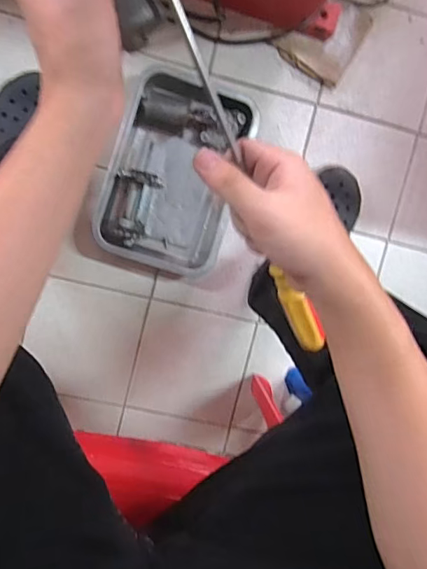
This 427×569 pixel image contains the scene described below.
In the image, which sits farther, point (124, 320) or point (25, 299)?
point (124, 320)

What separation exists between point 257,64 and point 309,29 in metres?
0.107

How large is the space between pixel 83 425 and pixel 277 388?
0.360m

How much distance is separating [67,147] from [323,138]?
2.286ft

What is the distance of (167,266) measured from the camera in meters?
0.792

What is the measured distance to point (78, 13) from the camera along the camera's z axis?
23.3 cm

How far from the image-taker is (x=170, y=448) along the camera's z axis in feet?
1.562

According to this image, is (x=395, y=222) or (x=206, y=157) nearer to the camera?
(x=206, y=157)

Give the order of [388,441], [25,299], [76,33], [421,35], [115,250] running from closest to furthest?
1. [76,33]
2. [25,299]
3. [388,441]
4. [115,250]
5. [421,35]

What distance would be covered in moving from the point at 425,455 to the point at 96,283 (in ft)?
1.987

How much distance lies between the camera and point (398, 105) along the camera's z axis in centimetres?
88.8

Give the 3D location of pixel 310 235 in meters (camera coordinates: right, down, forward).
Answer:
(0.055, -0.029, 0.282)

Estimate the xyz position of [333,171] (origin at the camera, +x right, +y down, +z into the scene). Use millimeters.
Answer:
(202, -195, 826)

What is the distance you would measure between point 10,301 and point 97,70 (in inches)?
5.46

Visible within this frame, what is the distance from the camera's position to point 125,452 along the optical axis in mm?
466

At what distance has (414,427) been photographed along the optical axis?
0.303 m

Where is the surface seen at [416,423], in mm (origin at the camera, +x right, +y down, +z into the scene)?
(118, 82, 302)

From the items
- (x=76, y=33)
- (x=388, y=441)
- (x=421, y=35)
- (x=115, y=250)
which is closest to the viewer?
(x=76, y=33)

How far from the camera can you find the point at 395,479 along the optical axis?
0.315 metres

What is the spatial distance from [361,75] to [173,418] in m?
0.708

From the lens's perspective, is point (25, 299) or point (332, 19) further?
point (332, 19)

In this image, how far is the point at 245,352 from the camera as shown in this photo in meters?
0.892

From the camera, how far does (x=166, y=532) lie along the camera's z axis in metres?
0.408
